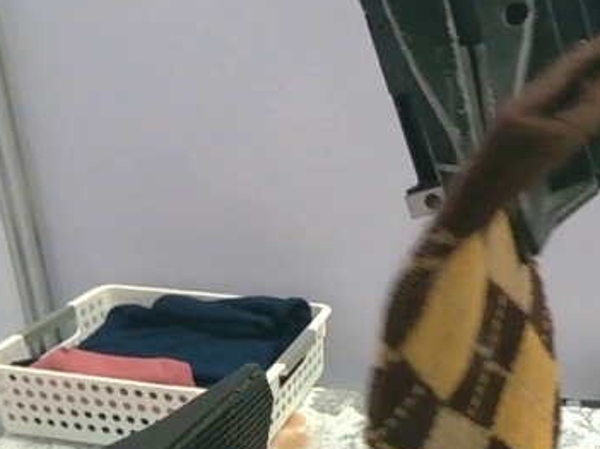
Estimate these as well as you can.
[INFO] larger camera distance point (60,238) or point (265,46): point (60,238)
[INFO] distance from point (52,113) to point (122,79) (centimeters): 10.0
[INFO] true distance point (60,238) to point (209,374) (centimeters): 34.9
